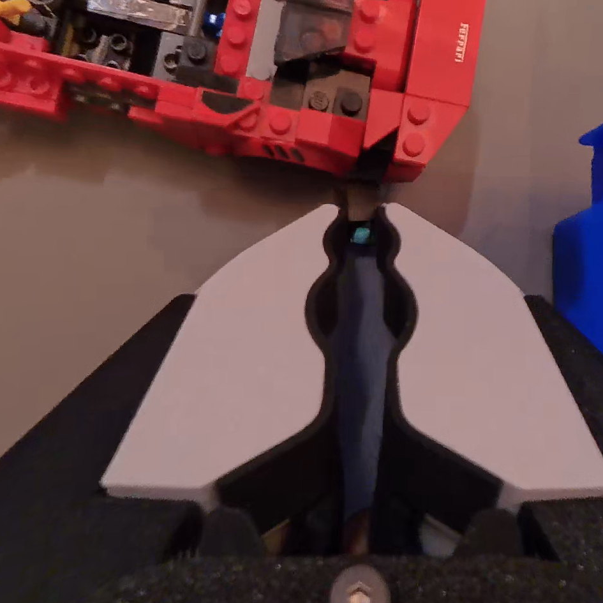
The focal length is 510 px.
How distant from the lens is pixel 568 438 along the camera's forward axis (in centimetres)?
6.7

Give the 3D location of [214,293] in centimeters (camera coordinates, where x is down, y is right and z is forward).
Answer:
(-0.2, -1.5, 9.8)

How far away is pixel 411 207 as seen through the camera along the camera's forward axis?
0.488 feet

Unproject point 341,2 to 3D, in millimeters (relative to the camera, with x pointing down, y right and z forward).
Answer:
(-72, 10, 116)

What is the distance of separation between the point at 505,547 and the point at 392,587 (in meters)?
0.01

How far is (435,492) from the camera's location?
0.239 ft

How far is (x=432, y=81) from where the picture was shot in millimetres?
116

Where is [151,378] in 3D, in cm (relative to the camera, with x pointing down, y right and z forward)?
(1.1, -2.2, 8.4)

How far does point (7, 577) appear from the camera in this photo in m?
0.06

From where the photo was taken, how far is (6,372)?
146 millimetres

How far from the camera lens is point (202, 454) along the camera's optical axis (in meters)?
0.07

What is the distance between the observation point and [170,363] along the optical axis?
0.280ft

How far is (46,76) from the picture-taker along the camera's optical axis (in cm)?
12.3
